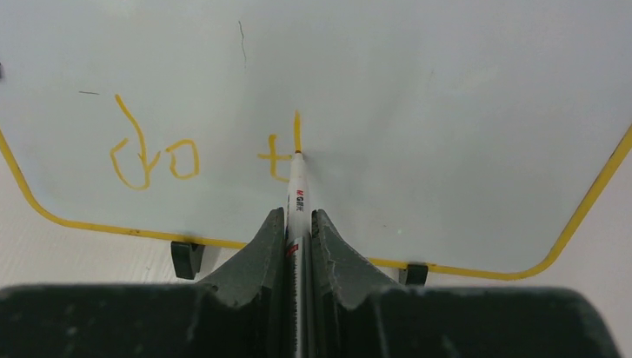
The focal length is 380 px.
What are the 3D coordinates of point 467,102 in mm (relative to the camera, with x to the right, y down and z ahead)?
(76, -38, 189)

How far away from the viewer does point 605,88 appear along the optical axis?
180 mm

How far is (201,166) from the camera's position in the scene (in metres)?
0.227

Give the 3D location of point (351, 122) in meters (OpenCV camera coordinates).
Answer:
(0.019, -0.030, 0.201)

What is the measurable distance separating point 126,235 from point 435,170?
21.6 centimetres

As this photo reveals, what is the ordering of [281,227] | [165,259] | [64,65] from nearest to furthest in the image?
[281,227], [64,65], [165,259]

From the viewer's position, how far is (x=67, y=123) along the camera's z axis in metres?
0.218

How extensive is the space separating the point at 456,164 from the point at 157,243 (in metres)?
0.215

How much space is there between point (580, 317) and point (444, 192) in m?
0.196

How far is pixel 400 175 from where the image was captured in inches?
8.57

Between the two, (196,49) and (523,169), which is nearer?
(196,49)

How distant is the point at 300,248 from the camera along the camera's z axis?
11.8 cm

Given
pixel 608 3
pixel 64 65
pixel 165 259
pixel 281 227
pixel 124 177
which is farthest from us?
pixel 165 259

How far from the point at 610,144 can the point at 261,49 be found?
185 millimetres

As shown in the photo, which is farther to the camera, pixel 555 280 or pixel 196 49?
pixel 555 280

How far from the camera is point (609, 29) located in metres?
0.165

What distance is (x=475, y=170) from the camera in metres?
0.212

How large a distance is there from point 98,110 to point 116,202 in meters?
0.069

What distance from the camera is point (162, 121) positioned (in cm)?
21.1

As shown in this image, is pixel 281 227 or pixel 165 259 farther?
pixel 165 259

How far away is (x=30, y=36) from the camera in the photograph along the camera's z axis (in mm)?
187

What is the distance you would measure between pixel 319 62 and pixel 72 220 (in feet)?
0.702

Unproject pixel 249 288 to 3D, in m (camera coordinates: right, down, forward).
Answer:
(-0.013, 0.022, 0.075)
